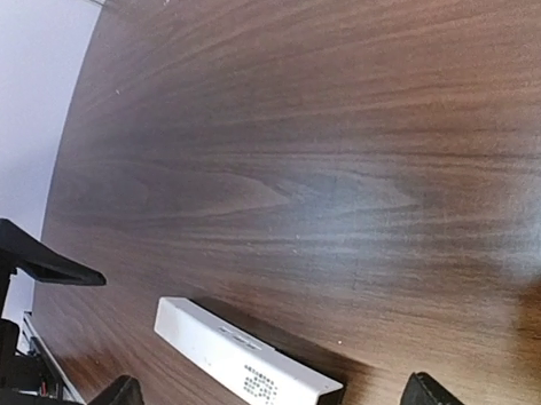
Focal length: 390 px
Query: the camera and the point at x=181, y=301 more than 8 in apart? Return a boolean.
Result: true
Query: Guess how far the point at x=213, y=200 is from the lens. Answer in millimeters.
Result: The camera is 289 mm from the point at x=213, y=200.
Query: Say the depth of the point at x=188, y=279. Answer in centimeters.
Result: Close to 29.3 cm.
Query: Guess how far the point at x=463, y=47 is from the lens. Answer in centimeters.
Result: That's 17.2 cm.
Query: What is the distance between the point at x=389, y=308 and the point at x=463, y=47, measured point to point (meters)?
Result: It comes to 0.137 m.
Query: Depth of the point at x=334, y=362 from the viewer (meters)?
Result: It's about 0.193 m away.
